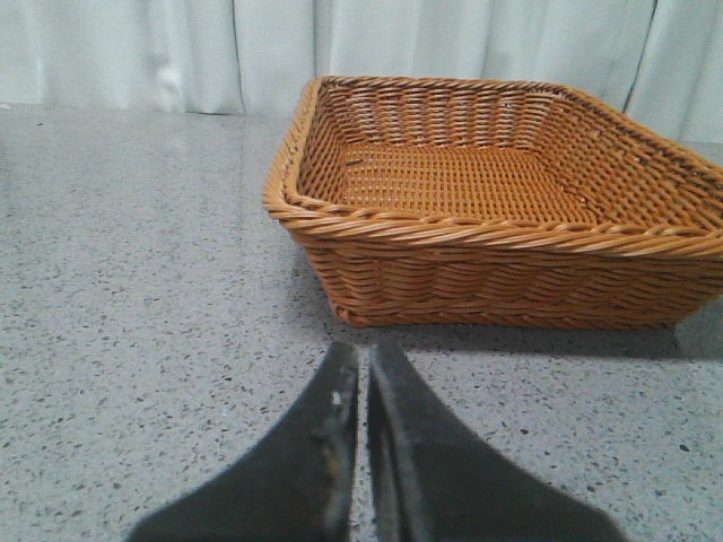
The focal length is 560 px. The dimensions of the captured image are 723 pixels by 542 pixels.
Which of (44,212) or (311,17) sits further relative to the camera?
(311,17)

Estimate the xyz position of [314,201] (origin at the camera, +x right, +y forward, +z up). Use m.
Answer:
(-0.019, 0.221, 0.019)

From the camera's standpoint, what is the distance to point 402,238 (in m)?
0.213

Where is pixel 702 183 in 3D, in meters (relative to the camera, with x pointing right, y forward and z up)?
(0.188, 0.311, 0.036)

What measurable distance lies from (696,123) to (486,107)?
0.302m

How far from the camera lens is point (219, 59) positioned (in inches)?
23.62

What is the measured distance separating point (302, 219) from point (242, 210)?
183mm

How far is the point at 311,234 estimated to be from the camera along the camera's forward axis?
216mm

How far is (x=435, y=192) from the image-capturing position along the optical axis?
0.412 meters

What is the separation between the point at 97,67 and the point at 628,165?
541 millimetres

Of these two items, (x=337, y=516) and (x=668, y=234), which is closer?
(x=337, y=516)

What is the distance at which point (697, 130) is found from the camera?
65.1 cm

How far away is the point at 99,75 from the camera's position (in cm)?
61.6

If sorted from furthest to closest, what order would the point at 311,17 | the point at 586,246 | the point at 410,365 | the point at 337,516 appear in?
the point at 311,17 > the point at 586,246 > the point at 410,365 > the point at 337,516

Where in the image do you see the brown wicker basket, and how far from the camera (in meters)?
(486, 226), 0.216 meters

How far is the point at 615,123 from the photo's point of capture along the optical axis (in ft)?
1.347

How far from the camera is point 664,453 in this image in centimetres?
21.0

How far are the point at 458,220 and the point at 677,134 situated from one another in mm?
555
